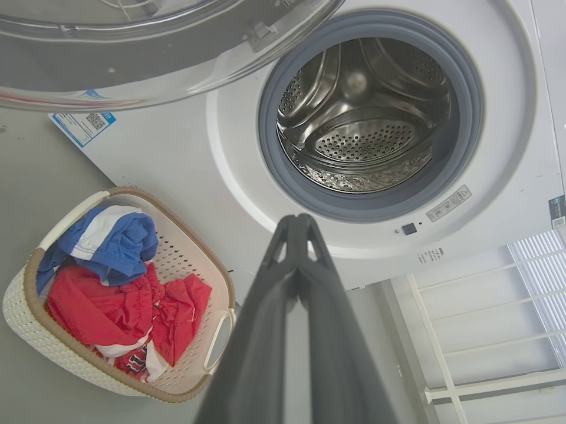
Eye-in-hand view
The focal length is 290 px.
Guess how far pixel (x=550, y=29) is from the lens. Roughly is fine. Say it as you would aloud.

Thirty centimetres

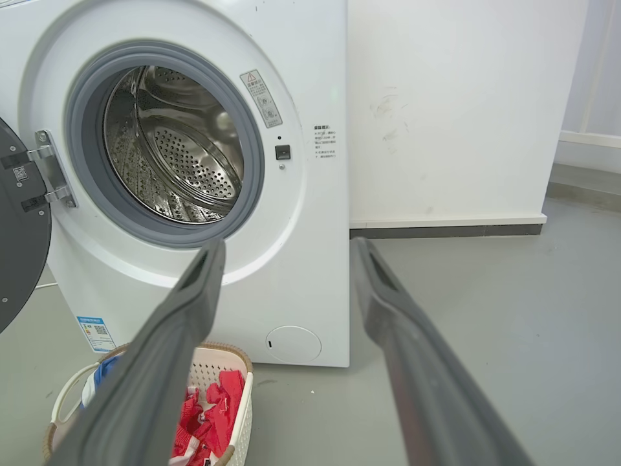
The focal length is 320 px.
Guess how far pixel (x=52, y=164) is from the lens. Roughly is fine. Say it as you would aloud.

Fifty-one centimetres

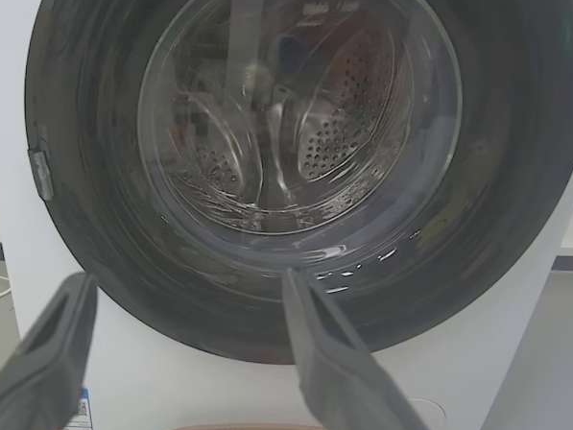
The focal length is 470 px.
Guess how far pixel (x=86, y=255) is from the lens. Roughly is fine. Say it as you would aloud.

Forty-five centimetres

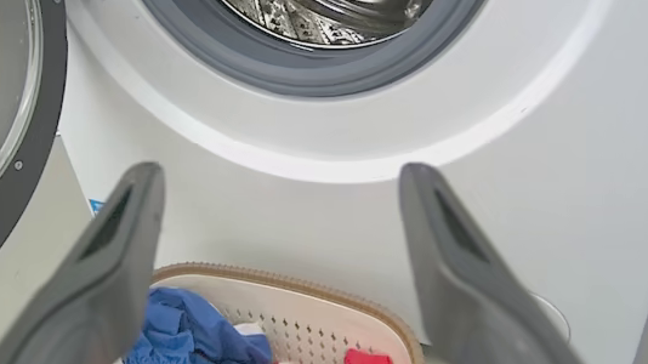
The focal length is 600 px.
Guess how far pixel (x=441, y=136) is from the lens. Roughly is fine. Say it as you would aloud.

Fifty-one centimetres

